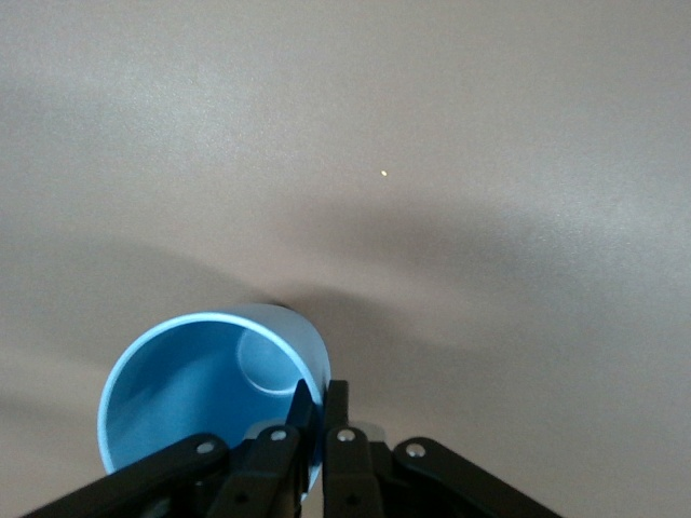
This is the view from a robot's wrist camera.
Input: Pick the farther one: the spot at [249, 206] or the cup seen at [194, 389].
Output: The spot at [249, 206]
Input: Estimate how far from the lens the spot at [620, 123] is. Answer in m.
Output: 0.227 metres
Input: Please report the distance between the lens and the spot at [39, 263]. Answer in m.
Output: 0.234 metres
